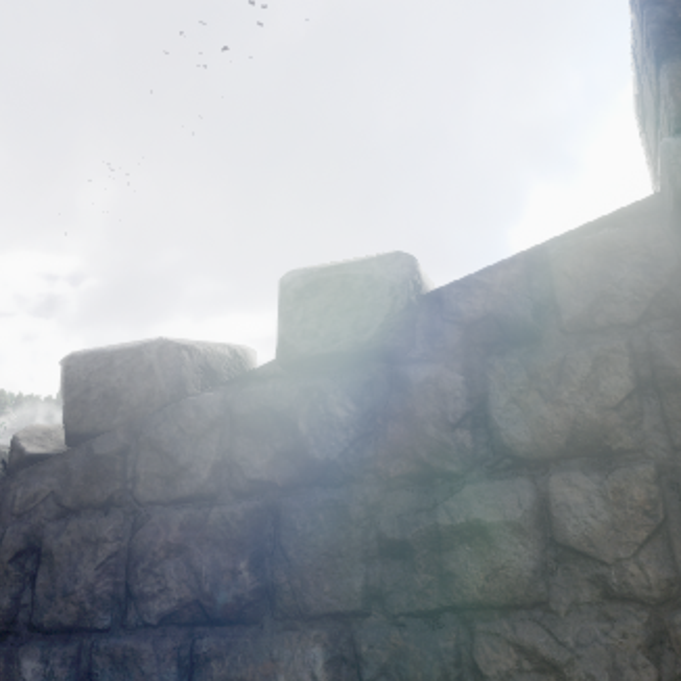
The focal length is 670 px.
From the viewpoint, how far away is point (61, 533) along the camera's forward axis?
337 cm

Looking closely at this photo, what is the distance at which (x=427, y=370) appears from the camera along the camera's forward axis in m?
2.85

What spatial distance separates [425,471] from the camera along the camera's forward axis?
9.05 feet

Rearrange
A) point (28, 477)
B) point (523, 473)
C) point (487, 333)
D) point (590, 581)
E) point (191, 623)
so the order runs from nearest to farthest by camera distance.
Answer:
point (590, 581) < point (523, 473) < point (487, 333) < point (191, 623) < point (28, 477)

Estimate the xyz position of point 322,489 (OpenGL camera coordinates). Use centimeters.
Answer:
(-5, -59, -292)

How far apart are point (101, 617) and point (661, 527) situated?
230cm

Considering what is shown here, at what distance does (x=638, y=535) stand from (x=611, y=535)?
0.09m

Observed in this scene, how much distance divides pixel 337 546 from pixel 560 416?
3.34ft

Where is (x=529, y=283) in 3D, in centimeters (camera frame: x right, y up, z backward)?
(81, 25, -276)

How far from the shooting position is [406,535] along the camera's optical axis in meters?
2.73

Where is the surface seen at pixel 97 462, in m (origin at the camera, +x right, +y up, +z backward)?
(-1.09, -0.53, -3.40)

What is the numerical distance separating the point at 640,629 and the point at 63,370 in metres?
2.77

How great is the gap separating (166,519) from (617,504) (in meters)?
1.89

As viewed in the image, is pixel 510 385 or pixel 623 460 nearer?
pixel 623 460

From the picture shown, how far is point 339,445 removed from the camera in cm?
293

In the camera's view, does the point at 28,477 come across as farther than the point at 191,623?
Yes

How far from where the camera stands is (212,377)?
3.62m

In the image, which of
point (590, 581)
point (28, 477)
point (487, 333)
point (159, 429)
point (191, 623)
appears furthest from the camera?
point (28, 477)

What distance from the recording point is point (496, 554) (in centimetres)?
258

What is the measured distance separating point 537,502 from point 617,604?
413 mm

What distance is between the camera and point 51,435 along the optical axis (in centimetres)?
378

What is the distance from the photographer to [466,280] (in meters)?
2.88
